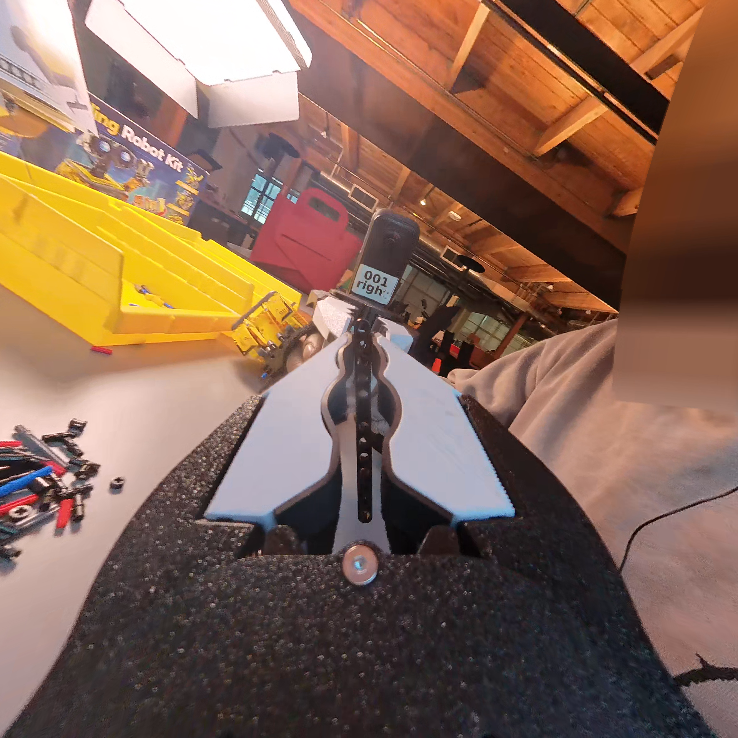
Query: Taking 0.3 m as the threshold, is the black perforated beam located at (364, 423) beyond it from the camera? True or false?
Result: false
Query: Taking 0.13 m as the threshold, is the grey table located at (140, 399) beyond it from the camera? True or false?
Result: true
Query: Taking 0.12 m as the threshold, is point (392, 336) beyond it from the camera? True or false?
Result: true
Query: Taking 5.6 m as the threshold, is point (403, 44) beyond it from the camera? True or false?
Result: false
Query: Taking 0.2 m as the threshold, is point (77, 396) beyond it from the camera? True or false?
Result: true
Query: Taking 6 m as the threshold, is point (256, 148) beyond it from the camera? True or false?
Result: false
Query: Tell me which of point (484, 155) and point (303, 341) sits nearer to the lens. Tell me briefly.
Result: Of the two, point (484, 155) and point (303, 341), the one nearest the camera is point (303, 341).
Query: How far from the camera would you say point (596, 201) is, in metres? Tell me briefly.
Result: The estimated depth of point (596, 201) from the camera is 3.684 m.
